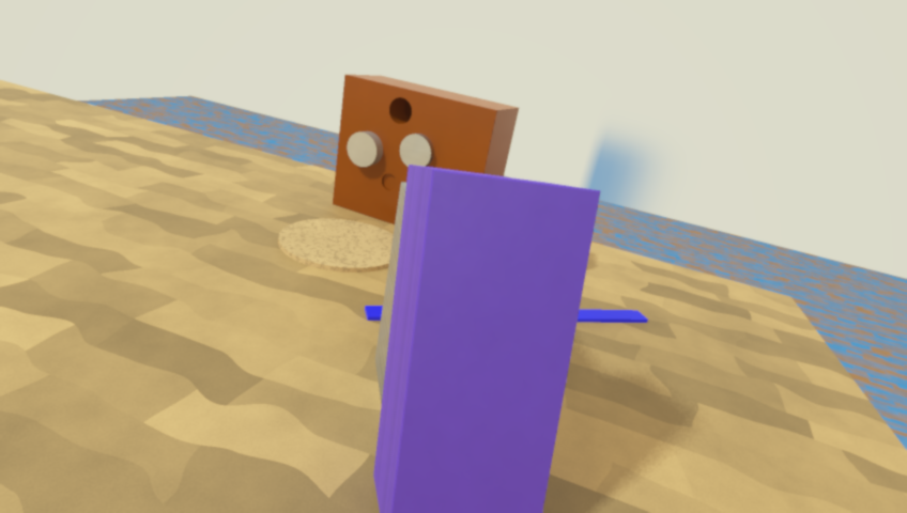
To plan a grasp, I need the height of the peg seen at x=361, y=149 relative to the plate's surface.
1.2 cm.
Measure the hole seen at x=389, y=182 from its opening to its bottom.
0.3 cm.
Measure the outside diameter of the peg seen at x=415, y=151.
3.1 cm.
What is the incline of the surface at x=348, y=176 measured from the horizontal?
90°.
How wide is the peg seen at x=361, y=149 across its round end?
3.2 cm.
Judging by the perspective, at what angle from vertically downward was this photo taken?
68°.
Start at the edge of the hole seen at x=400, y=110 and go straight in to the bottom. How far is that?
3.0 cm.
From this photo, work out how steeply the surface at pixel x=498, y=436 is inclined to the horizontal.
77°.
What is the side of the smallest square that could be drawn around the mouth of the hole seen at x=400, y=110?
2.3 cm.
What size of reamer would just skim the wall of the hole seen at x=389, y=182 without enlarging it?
1.6 cm.
